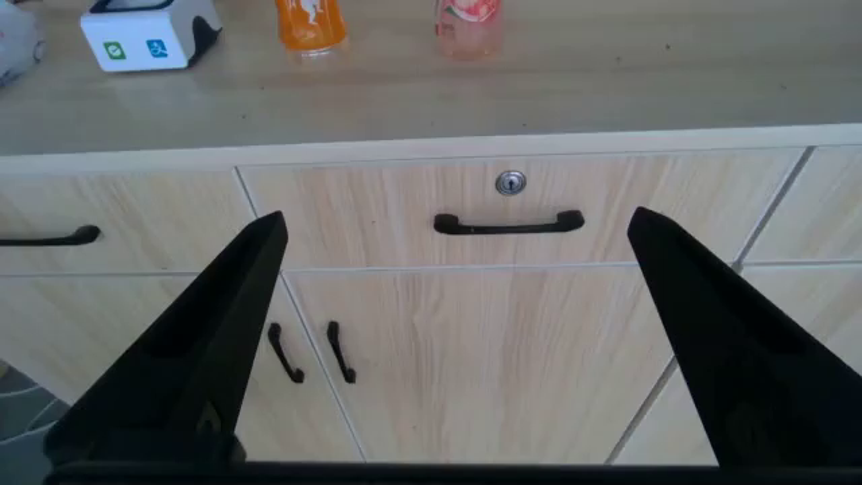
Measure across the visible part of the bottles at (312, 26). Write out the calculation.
Real size ≈ 6.0 cm
Edges: (279, 26), (345, 26)
Apparent size = 345 - 279 = 66 px
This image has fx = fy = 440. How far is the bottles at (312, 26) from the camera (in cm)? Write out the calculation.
Depth = focal length · real size / apparent size = 440 · 6.0 / 66 = 40.0 cm
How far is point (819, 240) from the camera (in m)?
0.366
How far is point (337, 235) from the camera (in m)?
0.371
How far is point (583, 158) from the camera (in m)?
0.309
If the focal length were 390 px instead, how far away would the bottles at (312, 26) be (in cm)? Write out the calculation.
Depth = focal length · real size / apparent size = 390 · 6.0 / 66 = 35.5 cm
